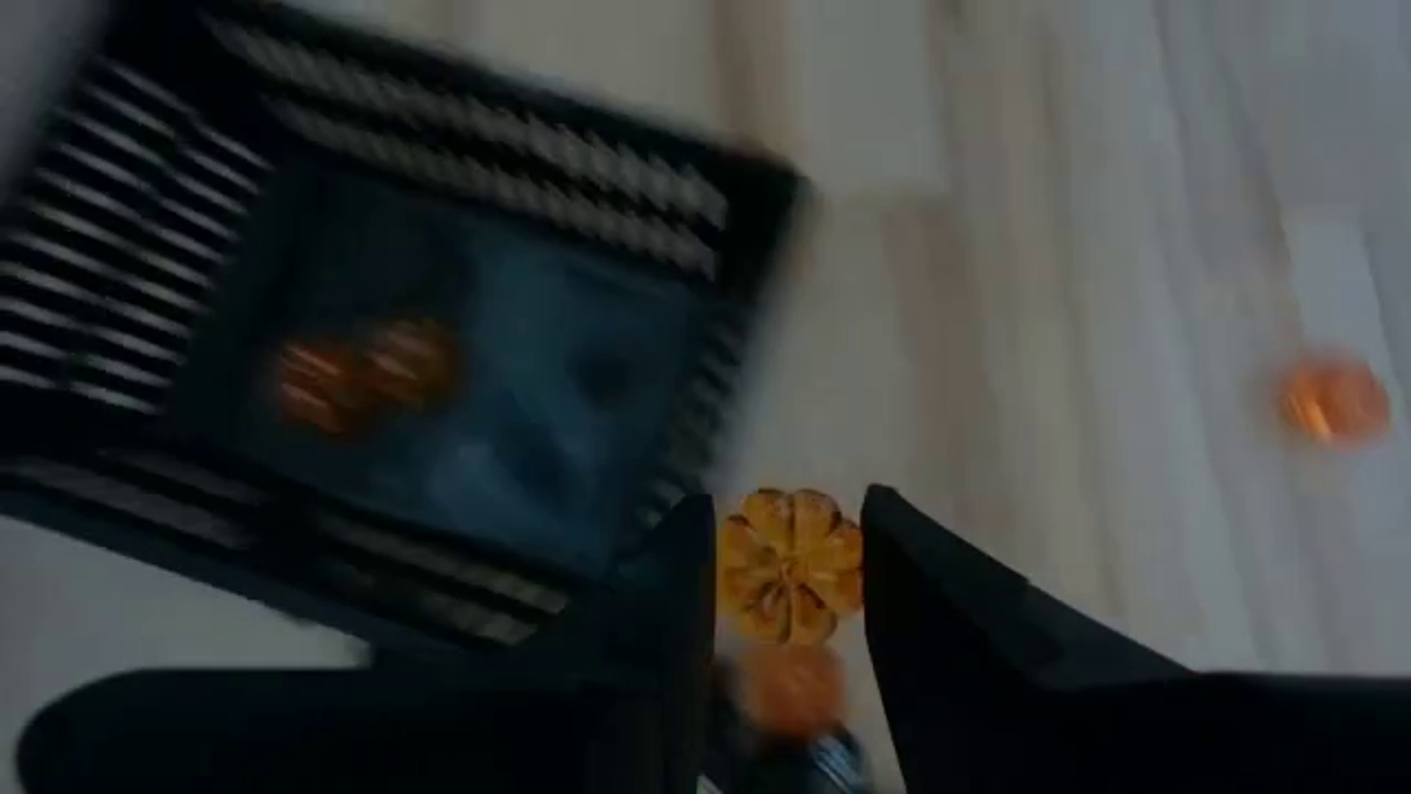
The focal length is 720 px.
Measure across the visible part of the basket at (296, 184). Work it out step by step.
Physical span ≈ 11.1 cm
Opposite edges: (272, 603), (446, 59)
Apparent span = √((446 - 272)² + (603 - 59)²) = 571 px
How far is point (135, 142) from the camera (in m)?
0.159
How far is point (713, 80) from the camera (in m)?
0.206
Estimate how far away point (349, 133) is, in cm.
17.8
